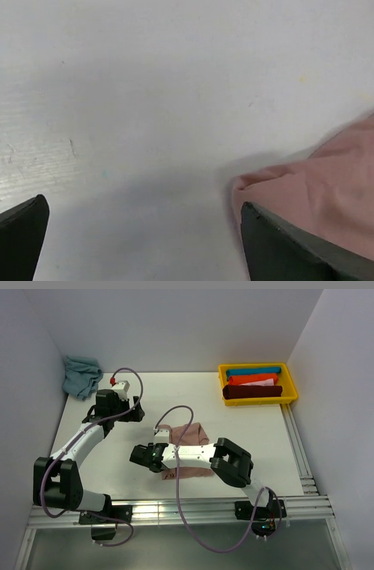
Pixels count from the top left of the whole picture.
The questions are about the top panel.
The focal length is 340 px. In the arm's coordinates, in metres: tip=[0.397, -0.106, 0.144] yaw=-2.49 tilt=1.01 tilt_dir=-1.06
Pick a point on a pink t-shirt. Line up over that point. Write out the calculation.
Pink t-shirt: at (365, 192)
Going straight down, the gripper lands at: (114, 205)
Offset right in the picture ≈ 0.226 m
Offset up in the picture ≈ 0.015 m
Picture right, in the arm's axes = (cos(yaw), sin(yaw)) = (cos(-2.49), sin(-2.49)) = (-0.795, -0.606)
Picture up, in the arm's axes = (-sin(yaw), cos(yaw)) = (0.606, -0.795)
Move = offset right · picture right + offset up · picture up = 0.226 · (-0.795, -0.606) + 0.015 · (0.606, -0.795) = (-0.171, -0.149) m
Goal = tip + move = (0.397, -0.106) + (-0.171, -0.149) = (0.226, -0.255) m
Length of the move = √((-0.171)² + (-0.149)²) = 0.227 m
Lined up before the move (within 0.02 m)? 0.227 ≥ 0.02, so no
